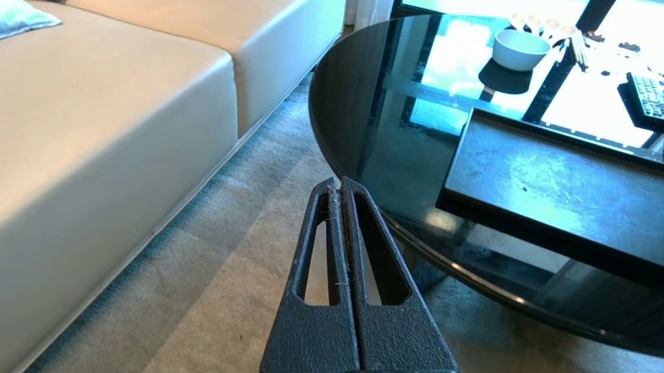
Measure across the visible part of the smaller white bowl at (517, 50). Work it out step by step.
Actual span: about 10.4 cm
Endpoints: (493, 46), (544, 55)
Span in pixels = sqrt((544 - 493)^2 + (55 - 46)^2) = 52 px
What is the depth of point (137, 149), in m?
0.69
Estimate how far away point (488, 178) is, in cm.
56.6
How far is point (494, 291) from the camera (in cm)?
44.6
